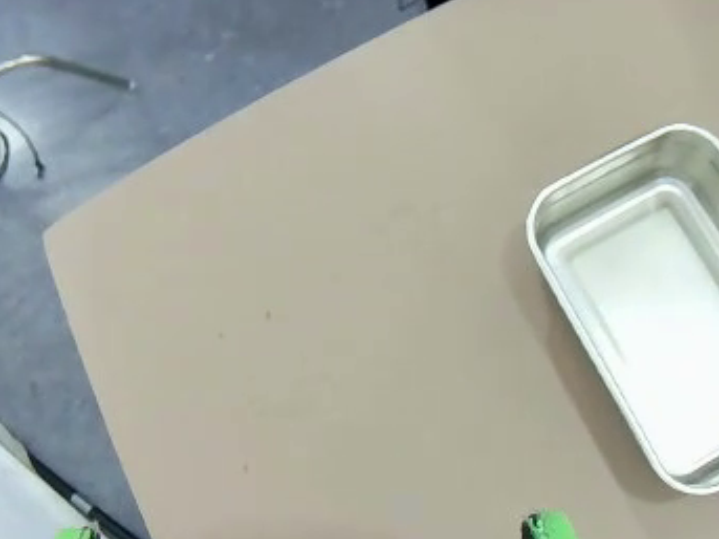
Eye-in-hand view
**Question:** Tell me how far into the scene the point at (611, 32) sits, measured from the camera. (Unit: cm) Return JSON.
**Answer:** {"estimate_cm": 48.8}

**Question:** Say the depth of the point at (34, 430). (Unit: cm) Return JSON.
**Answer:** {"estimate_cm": 159.2}

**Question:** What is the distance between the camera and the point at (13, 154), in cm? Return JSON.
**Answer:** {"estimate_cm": 178.9}

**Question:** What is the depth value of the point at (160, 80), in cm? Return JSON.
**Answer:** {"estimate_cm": 173.7}

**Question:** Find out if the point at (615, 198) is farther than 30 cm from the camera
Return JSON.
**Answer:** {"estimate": true}

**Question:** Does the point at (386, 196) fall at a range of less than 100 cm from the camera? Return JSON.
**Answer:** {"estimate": true}

